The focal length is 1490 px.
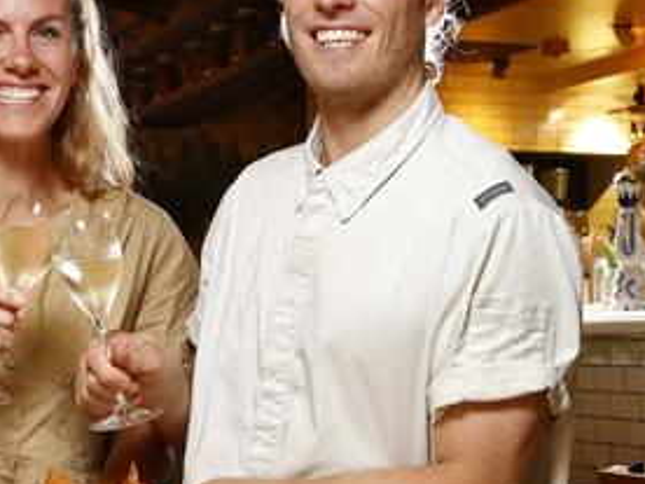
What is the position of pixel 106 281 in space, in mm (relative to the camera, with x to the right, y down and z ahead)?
(-252, 46, 1720)

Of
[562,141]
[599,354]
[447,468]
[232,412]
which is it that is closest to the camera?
[447,468]

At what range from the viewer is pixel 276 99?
8645 mm

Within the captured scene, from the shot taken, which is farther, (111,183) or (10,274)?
(111,183)

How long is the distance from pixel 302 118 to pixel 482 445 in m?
6.53

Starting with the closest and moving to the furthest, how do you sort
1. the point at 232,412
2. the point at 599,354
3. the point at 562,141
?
the point at 232,412, the point at 599,354, the point at 562,141

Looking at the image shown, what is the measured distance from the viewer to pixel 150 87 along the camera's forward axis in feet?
33.5

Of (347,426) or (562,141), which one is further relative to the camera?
(562,141)

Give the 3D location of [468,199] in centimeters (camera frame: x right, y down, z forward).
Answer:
(18, -5, 189)

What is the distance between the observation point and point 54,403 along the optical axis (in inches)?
83.2

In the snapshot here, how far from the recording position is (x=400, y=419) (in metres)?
1.89

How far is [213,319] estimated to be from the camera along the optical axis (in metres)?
2.11

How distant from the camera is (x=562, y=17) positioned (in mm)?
6373

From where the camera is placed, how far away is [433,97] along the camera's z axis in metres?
2.08

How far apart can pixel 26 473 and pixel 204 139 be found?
761 cm

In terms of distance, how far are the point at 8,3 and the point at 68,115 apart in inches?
10.9

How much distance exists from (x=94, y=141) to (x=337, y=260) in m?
0.53

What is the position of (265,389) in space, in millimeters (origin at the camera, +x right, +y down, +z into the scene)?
(-76, 195, 1964)

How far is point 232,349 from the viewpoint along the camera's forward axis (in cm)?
205

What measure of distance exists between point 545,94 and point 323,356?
19.5 feet

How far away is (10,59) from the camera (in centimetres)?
204

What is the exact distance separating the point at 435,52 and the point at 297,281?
465 millimetres

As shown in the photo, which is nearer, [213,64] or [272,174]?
[272,174]
